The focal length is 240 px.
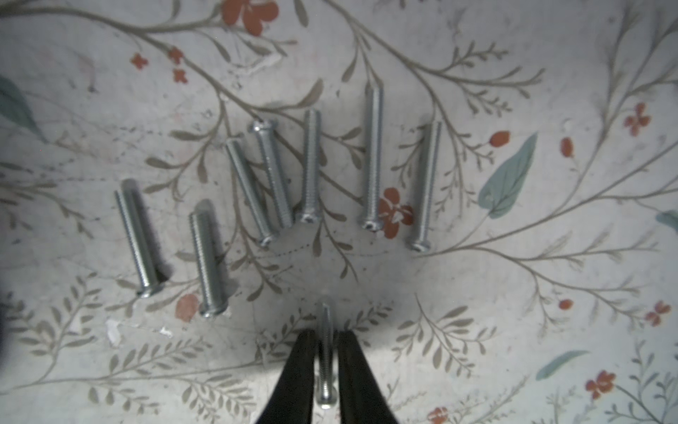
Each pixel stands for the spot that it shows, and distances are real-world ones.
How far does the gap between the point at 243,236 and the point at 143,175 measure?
0.035m

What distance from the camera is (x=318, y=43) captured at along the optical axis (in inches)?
2.91

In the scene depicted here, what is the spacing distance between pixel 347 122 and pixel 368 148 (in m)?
0.011

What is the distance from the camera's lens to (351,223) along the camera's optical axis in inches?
3.50

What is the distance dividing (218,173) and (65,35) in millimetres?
50

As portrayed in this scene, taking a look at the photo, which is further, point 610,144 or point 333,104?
point 610,144

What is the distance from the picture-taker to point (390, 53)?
7.8cm

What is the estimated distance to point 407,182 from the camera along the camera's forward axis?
89mm

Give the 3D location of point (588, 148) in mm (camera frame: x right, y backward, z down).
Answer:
(107, -98, -23)

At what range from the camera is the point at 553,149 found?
0.095 meters

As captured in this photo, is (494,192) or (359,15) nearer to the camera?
(359,15)

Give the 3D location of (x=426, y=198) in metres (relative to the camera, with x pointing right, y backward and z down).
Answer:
(0.036, -0.087, -0.003)

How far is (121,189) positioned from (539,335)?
0.186 m

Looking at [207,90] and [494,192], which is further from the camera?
[494,192]

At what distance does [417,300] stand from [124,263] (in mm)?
110

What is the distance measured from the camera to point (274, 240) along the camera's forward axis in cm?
8.3

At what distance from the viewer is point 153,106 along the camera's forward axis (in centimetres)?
7.1

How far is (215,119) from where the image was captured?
0.074 meters

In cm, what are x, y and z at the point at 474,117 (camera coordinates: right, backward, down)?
(5.3, -8.7, -3.1)

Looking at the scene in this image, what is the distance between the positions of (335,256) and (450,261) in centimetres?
5.0

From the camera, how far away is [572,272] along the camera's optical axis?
0.365ft
